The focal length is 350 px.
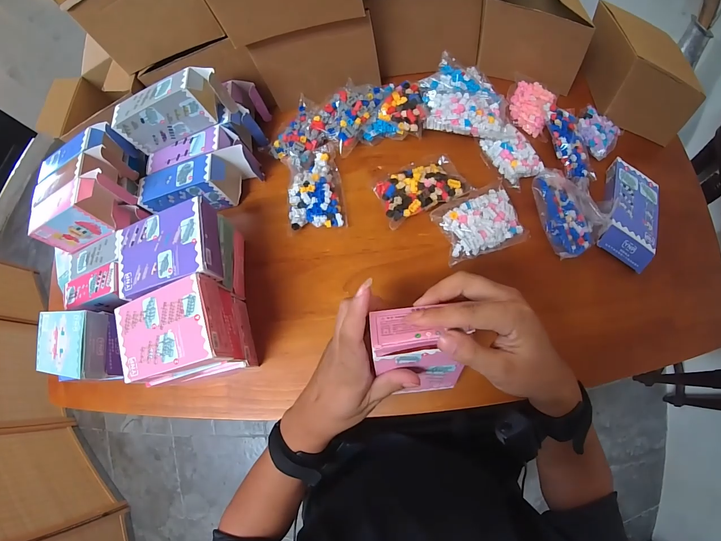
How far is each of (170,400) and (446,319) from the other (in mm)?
367

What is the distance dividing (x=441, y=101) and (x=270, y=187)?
0.819 feet

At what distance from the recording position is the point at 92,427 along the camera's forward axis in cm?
116.5

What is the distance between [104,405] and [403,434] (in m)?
0.478

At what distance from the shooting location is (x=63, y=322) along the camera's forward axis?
0.983 feet

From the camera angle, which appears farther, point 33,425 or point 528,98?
point 33,425

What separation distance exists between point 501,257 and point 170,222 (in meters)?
0.358

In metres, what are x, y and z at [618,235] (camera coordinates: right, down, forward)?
(0.325, -0.054, 0.346)

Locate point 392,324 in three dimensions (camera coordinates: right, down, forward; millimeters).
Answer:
(25, 41, 264)

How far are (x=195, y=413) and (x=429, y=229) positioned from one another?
36.9cm

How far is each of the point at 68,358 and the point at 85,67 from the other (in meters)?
0.511

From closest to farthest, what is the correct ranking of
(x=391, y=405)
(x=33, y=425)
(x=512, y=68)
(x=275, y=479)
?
(x=275, y=479) → (x=391, y=405) → (x=512, y=68) → (x=33, y=425)

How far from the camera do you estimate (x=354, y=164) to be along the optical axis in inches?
17.15

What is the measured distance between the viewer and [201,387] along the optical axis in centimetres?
38.9

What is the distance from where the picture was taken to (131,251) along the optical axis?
1.010 ft

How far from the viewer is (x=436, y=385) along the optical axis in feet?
1.080

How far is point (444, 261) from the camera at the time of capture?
0.400 meters

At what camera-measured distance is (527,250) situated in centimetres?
37.7

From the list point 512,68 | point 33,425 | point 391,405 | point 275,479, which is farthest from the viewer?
point 33,425

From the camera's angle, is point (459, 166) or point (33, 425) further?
point (33, 425)

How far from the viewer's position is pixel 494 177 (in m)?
0.403

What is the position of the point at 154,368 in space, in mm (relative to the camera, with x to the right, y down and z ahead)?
(-188, 88, 272)
